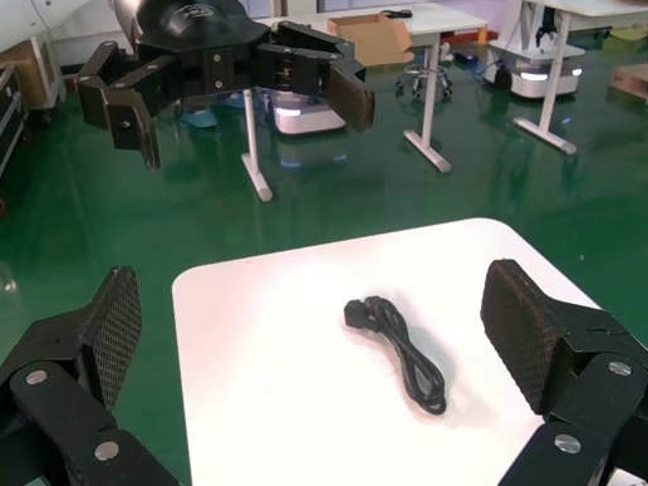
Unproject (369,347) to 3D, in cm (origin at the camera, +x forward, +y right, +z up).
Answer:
(72.5, 5.8, -13.7)

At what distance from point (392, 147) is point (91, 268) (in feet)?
5.570

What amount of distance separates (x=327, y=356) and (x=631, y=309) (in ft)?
5.135

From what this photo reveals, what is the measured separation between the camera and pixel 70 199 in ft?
8.529

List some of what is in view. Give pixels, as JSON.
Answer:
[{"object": "black cable", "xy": [407, 357]}]

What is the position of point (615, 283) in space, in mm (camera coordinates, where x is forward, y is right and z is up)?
(2020, 1025, -143)

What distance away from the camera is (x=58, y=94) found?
361.4 cm

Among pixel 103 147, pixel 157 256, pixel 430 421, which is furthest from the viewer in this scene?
pixel 103 147

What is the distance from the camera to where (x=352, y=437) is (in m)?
0.607

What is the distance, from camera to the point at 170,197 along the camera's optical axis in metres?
2.594

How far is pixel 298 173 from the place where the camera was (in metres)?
2.775

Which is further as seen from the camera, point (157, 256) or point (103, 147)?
point (103, 147)

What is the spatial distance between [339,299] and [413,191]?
1.875 meters

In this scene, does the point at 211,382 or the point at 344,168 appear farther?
the point at 344,168

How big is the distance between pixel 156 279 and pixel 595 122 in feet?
8.644

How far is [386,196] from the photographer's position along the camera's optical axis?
2580 mm

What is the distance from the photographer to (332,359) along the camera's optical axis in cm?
70.3

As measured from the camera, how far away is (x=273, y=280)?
83.4 cm
